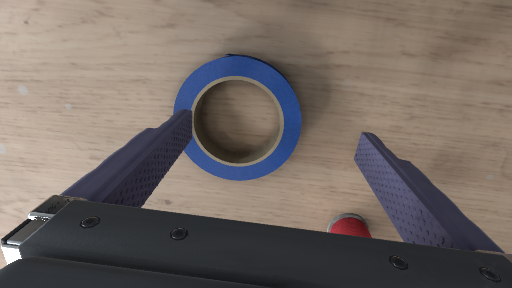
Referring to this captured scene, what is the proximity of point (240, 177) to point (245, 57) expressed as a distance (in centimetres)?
10.8

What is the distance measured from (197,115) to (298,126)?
9.3 centimetres

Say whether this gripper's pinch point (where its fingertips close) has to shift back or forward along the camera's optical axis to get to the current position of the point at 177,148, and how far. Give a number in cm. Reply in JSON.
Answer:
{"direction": "back", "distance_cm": 3.0}

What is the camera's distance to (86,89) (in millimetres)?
254

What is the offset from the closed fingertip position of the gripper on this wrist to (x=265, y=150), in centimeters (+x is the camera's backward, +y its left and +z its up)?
(-4.3, 0.6, -1.3)

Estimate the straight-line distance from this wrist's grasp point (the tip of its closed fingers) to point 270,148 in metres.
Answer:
0.036

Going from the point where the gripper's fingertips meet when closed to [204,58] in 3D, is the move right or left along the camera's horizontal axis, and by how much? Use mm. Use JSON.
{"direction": "left", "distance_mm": 60}

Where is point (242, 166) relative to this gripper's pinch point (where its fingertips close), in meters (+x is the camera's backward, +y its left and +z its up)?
(-0.039, 0.027, -0.028)

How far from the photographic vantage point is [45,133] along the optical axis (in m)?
0.274

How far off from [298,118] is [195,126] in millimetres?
92

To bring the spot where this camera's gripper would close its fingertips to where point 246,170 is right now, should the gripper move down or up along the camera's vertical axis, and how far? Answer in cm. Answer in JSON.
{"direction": "down", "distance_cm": 3.1}

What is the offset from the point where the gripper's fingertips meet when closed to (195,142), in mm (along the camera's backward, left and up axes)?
(-33, 69, -5)

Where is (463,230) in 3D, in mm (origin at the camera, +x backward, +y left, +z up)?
(-103, -80, -33)

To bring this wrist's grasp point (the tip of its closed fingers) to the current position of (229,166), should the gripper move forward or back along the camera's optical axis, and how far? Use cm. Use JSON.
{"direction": "forward", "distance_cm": 4.0}

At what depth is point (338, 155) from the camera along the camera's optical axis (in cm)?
26.5

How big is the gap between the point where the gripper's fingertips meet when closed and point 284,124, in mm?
27

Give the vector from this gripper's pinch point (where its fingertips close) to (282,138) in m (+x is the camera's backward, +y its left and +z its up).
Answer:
(-0.027, -0.009, -0.002)

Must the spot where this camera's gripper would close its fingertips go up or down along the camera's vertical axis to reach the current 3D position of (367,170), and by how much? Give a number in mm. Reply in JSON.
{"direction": "down", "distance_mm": 25}

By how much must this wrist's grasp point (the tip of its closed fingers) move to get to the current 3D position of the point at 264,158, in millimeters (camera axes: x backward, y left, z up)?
(-35, 7, -20)

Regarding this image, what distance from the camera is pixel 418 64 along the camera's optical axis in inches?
9.06
